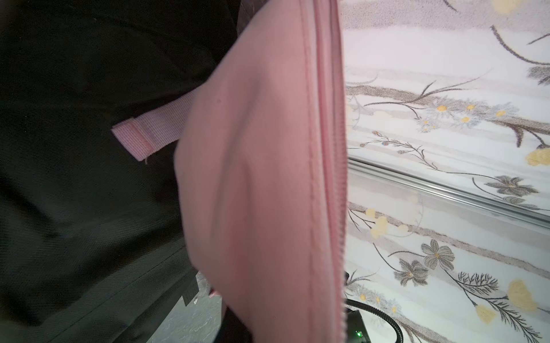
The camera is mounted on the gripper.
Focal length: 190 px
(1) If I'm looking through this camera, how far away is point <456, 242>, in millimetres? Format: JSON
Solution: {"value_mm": 660}
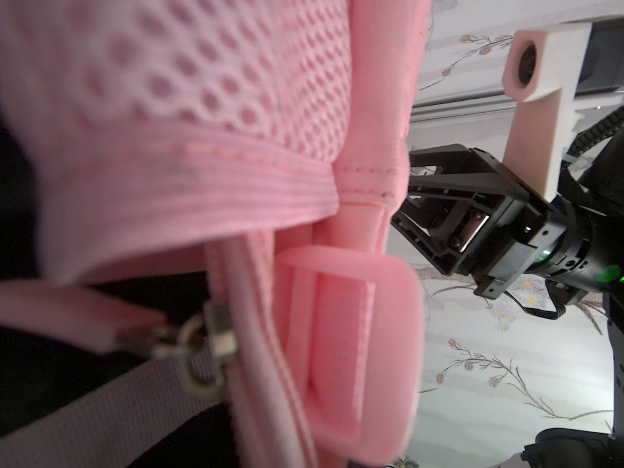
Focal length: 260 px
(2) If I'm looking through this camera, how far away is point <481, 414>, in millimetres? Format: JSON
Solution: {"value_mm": 668}
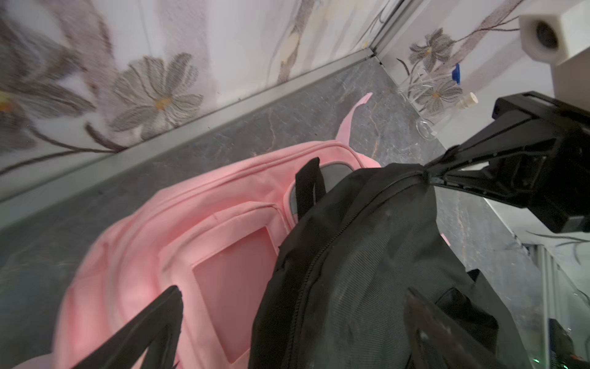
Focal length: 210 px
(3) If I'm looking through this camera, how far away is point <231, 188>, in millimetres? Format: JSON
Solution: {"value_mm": 193}
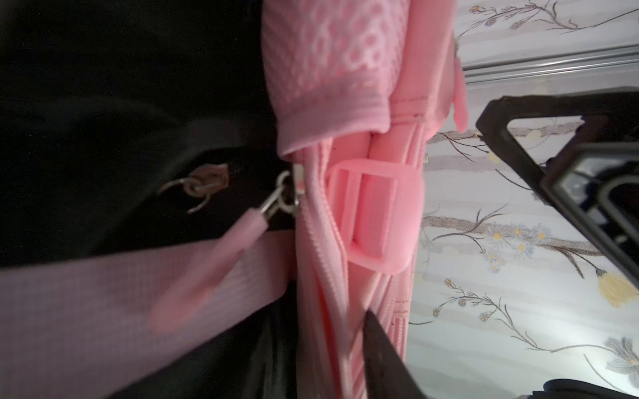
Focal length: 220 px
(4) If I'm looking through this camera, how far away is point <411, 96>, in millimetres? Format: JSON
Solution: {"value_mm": 68}
